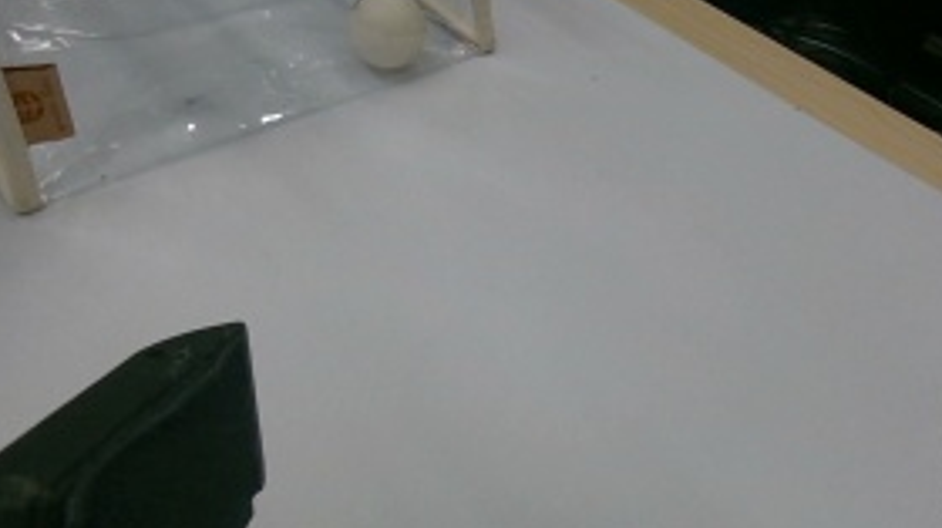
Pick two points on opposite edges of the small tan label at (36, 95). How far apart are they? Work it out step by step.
Actual span ~ 2.8 cm
Edge pixels: (28, 65), (49, 140)
Span in the image = sqrt((49 - 28)**2 + (140 - 65)**2) = 78 px
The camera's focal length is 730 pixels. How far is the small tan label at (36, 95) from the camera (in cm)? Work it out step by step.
Distance from the camera = focal length * actual span / span in the image = 730 * 2.8 / 78 = 26.2 cm
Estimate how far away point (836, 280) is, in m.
0.33
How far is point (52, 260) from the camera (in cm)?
27.6
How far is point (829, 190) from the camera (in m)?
0.37
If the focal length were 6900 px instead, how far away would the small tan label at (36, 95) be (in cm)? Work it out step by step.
Distance from the camera = focal length * actual span / span in the image = 6900 * 2.8 / 78 = 247.7 cm
